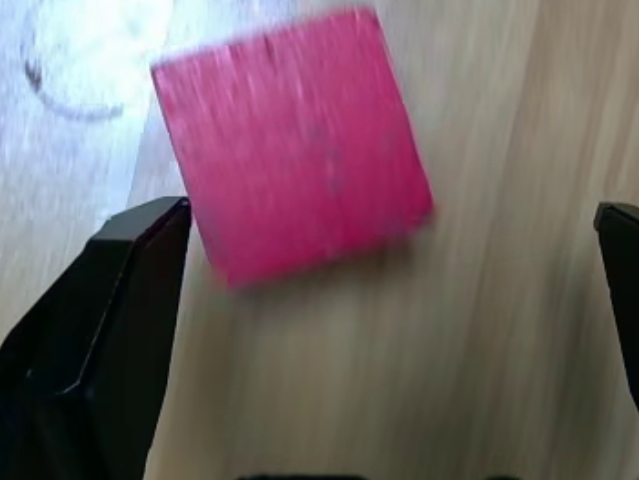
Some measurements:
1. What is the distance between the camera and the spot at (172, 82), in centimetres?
11.9 cm
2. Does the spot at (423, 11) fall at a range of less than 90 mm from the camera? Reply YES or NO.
NO
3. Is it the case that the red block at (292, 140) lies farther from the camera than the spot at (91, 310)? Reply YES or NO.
YES
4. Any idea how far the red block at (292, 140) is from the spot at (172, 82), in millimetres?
22 mm
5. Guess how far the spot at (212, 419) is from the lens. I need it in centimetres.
16.0 cm
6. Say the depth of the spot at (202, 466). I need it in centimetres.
16.1 cm
